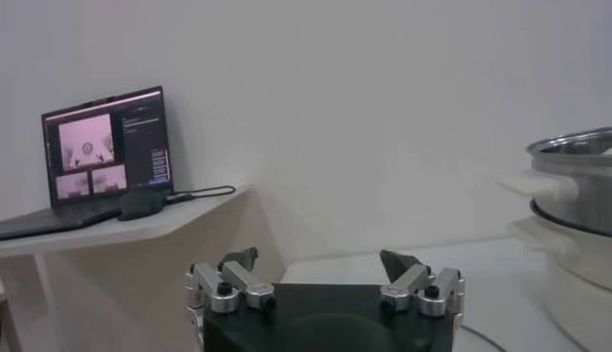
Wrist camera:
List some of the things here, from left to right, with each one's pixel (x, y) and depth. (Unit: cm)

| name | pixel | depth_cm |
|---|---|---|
| black laptop | [97, 152] | 78.1 |
| black computer mouse | [137, 204] | 51.1 |
| black cable | [176, 197] | 60.5 |
| white electric steamer pot | [568, 185] | 30.5 |

